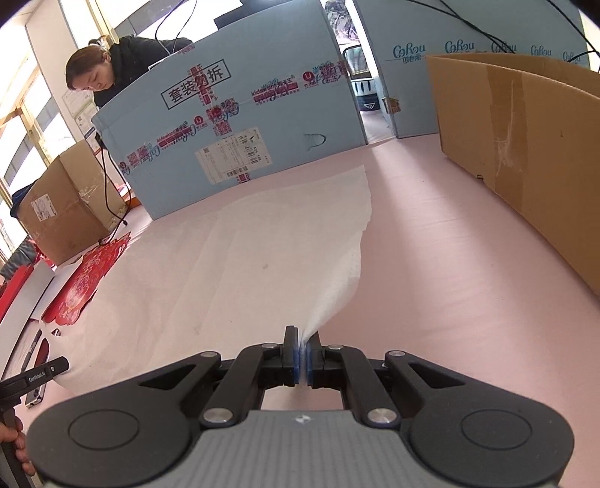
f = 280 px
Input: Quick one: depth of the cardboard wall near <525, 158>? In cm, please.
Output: 16.6 cm
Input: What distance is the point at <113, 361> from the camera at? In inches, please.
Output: 10.2 in
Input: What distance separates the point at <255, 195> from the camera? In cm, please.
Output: 42.9 cm
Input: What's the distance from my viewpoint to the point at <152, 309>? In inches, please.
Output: 11.9 in
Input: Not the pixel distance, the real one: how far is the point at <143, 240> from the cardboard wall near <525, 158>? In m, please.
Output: 0.597 m
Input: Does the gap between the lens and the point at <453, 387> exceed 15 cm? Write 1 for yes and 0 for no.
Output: 0
